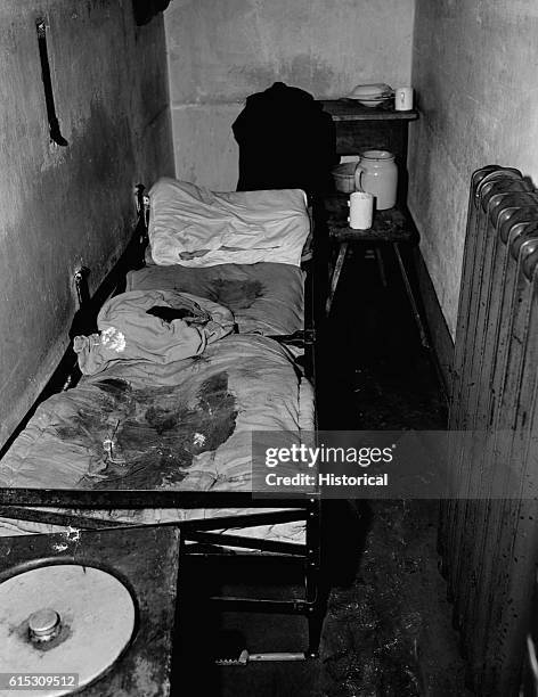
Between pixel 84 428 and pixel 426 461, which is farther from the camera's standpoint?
pixel 426 461

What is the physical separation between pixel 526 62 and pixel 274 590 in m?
1.84

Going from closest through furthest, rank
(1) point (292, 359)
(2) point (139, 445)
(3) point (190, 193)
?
(2) point (139, 445) < (1) point (292, 359) < (3) point (190, 193)

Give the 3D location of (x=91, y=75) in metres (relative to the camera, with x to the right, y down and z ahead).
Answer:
(-0.76, -1.17, 3.06)

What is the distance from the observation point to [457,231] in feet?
10.2

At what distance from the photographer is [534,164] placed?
1.99 m

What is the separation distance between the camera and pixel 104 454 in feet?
7.13

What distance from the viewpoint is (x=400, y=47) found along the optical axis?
14.5ft

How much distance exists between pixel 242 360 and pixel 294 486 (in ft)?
2.04

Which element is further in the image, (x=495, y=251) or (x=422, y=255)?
(x=422, y=255)

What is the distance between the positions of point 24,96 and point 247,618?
1.85 m

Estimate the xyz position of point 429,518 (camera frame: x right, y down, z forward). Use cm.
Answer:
(60, 64, 269)

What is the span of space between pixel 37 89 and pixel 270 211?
1.35 m

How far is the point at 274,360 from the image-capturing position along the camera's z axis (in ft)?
8.15

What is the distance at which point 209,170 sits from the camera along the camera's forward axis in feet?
15.8

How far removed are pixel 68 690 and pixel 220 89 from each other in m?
4.08

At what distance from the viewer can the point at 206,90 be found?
4562mm

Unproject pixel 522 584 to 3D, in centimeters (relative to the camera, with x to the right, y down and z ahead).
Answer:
(53, 49, 150)

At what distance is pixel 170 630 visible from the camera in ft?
3.95

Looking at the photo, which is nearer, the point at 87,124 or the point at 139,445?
the point at 139,445

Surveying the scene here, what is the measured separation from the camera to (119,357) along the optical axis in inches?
99.7

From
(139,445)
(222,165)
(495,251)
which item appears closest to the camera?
(495,251)

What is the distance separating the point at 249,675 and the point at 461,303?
1.24 metres
